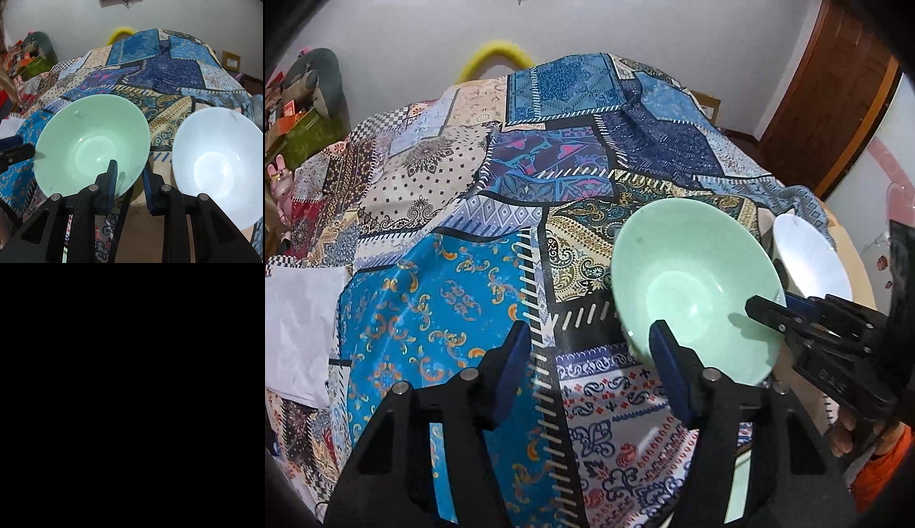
From where the picture was taken, the patchwork cloth at (447,293) is about 178 mm away.
The estimated depth of the spot at pixel (789,214) from the camera is 228 mm.
Of the mint-green bowl at (696,293) and the spot at pixel (659,173), the one sitting further away is the spot at pixel (659,173).
